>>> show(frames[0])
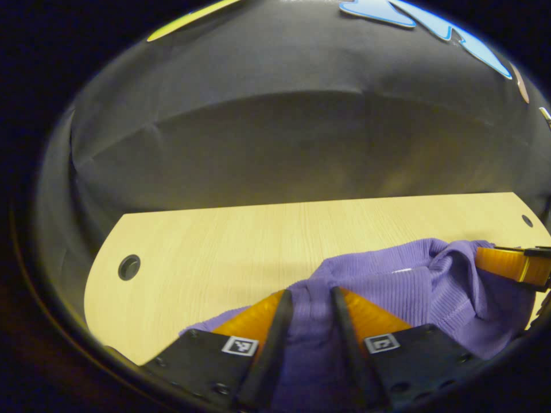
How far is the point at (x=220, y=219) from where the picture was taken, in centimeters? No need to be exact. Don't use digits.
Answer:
Twenty-seven centimetres
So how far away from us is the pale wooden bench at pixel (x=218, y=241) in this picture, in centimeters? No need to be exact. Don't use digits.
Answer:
Twenty-three centimetres
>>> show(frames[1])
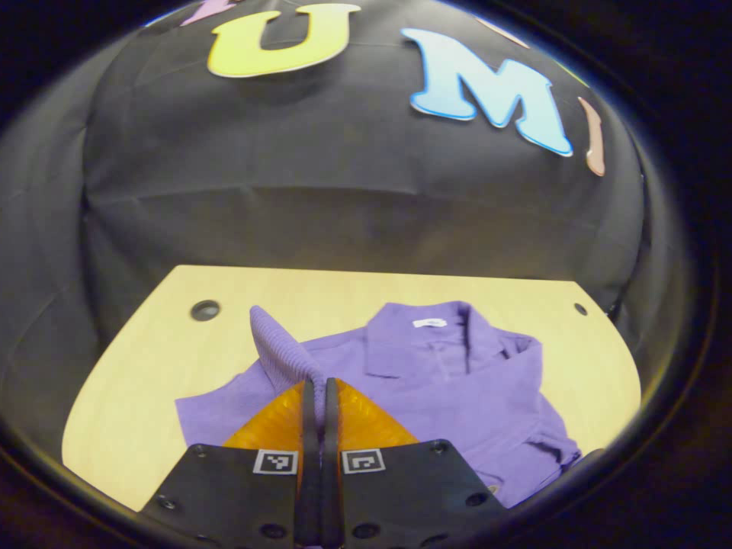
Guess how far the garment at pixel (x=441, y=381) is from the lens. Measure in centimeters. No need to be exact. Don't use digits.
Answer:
Twenty-six centimetres
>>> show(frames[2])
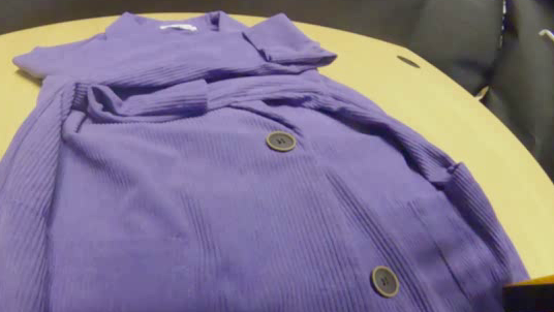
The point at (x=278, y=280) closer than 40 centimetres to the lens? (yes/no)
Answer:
Yes
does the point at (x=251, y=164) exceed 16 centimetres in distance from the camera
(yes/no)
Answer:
Yes
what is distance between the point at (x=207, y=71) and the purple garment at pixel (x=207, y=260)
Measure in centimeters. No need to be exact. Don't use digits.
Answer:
Twenty centimetres
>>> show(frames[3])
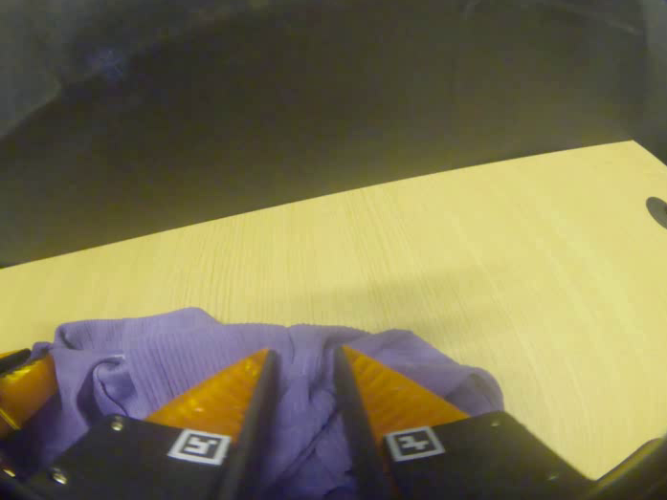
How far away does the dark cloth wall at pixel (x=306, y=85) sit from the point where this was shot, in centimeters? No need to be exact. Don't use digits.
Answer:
Nineteen centimetres
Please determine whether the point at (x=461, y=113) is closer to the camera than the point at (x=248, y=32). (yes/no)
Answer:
No
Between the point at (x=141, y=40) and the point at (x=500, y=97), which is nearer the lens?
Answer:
The point at (x=141, y=40)
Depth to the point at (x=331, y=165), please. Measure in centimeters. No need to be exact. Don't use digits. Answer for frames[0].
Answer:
Twenty-four centimetres
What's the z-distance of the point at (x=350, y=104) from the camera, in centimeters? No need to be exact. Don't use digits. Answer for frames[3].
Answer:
Twenty-one centimetres
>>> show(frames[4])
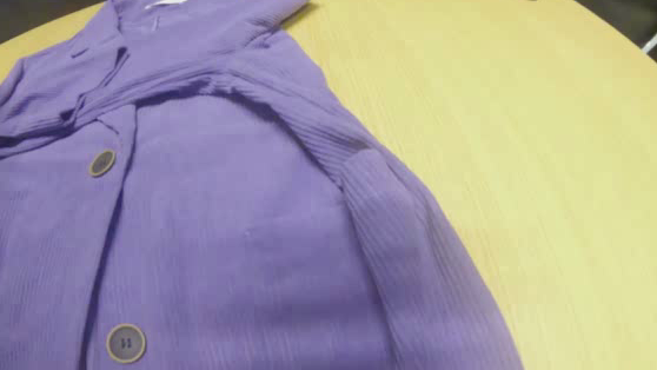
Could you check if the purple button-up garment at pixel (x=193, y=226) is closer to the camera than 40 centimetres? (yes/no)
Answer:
Yes
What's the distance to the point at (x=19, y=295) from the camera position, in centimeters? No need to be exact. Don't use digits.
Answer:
Fourteen centimetres
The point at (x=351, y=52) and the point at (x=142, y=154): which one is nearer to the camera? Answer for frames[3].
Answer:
The point at (x=351, y=52)
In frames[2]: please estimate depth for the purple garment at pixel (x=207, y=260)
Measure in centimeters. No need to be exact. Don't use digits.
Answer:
Sixteen centimetres
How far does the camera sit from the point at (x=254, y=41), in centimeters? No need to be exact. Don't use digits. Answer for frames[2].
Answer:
Forty-two centimetres
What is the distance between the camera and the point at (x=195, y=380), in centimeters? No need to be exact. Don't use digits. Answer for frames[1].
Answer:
Twenty centimetres
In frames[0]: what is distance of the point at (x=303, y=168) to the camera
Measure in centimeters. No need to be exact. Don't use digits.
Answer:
Twenty-five centimetres
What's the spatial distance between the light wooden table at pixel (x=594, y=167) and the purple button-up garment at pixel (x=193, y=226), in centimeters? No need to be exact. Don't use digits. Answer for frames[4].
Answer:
Twenty-four centimetres
